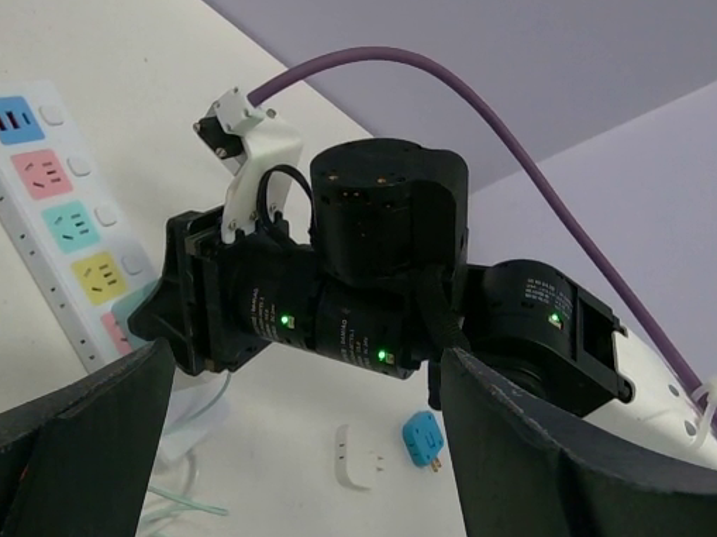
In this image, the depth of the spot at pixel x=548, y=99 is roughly 33.8 inches.
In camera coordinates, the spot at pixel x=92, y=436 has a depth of 3.8 inches.
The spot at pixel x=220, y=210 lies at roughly 12.4 inches from the camera.
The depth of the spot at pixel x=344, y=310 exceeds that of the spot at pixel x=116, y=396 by 6.8 inches.
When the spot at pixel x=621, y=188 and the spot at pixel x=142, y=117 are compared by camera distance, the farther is the spot at pixel x=621, y=188.
